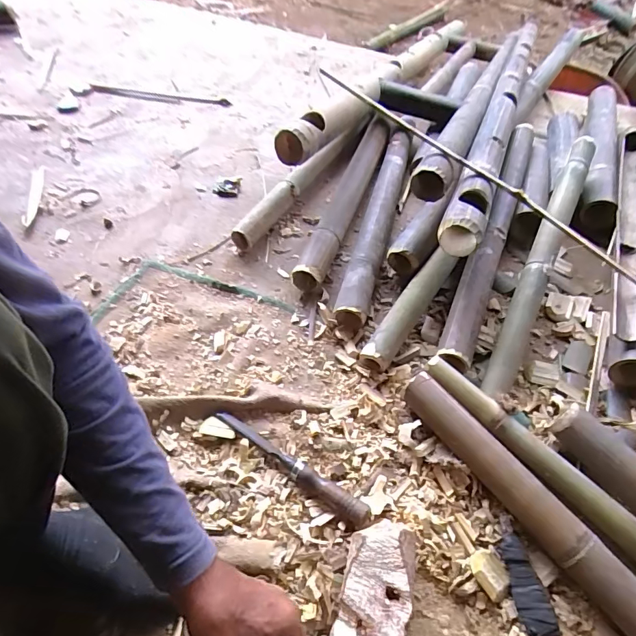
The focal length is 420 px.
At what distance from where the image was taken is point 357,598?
1.376 ft

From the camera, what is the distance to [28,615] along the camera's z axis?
17.50 inches

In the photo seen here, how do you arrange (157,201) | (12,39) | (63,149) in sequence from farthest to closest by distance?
1. (12,39)
2. (63,149)
3. (157,201)

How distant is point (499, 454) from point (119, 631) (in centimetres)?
46.1

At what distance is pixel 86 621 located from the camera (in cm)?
44.5

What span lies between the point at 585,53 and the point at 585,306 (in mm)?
1732

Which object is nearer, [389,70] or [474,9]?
[389,70]

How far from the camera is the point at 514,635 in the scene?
429 millimetres

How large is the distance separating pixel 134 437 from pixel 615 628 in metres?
0.55

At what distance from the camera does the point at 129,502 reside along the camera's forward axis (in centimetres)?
33.9

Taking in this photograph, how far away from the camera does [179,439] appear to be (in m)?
0.57

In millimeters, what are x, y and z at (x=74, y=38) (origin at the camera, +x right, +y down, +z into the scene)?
(-680, -782, 1306)

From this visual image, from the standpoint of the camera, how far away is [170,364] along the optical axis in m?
0.64

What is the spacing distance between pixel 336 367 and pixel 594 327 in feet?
1.49

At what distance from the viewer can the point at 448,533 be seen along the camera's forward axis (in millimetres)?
488

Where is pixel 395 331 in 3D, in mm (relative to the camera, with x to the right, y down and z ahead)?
(118, 21, 628)

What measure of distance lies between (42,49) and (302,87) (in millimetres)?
705

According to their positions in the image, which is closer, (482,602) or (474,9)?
(482,602)

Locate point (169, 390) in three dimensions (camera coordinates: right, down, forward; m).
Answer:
(-0.210, 0.105, 0.616)

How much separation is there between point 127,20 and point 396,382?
142.0 cm

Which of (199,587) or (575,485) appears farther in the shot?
(575,485)

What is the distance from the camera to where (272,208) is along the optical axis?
83.0cm

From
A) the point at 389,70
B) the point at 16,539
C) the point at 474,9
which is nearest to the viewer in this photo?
the point at 16,539
